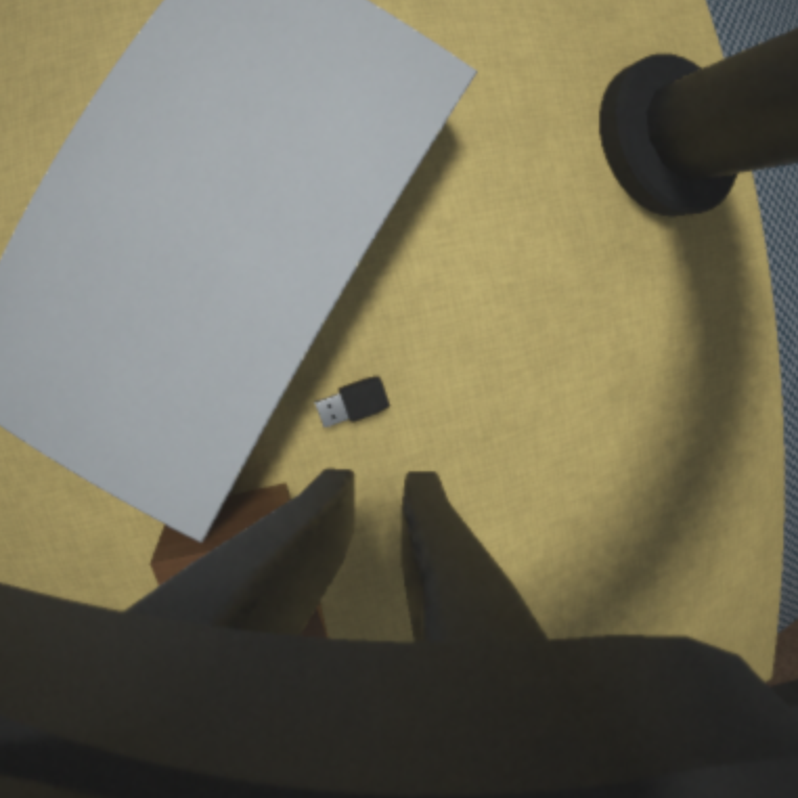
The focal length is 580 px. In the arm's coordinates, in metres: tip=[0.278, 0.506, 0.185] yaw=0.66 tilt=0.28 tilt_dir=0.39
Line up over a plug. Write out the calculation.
Plug: pixel (352, 401)
Going straight down, the gripper lands at: (335, 418)
Error right in the image ≈ 0.008 m
Error up in the image ≈ 0.007 m
Image right, in the arm's axes = (cos(yaw), sin(yaw)) = (cos(0.66), sin(0.66)) = (0.790, 0.613)
Image up, in the arm's axes = (-sin(yaw), cos(yaw)) = (-0.613, 0.790)
Move = error right × image right + error up × image up = 0.008 × (0.790, 0.613) + 0.007 × (-0.613, 0.790) = (0.002, 0.010) m
New position = tip + move = (0.278, 0.506) + (0.002, 0.010) = (0.280, 0.516) m
Length of the move = √(0.002² + 0.010²) = 0.010 m
Lined up to begin with (within 0.02 m)? 0.010 < 0.02, so yes
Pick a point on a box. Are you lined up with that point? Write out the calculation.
Box: pixel (204, 227)
Going straight down, the gripper lands at: (335, 418)
Error right in the image ≈ -0.051 m
Error up in the image ≈ 0.079 m
Image right, in the arm's axes = (cos(yaw), sin(yaw)) = (cos(0.66), sin(0.66)) = (0.790, 0.613)
Image up, in the arm's axes = (-sin(yaw), cos(yaw)) = (-0.613, 0.790)
Move = error right × image right + error up × image up = -0.051 × (0.790, 0.613) + 0.079 × (-0.613, 0.790) = (-0.089, 0.031) m
New position = tip + move = (0.278, 0.506) + (-0.089, 0.031) = (0.189, 0.537) m
Length of the move = √((-0.089)² + 0.031²) = 0.094 m
Lined up (within 0.02 m)? 0.094 ≥ 0.02, so no
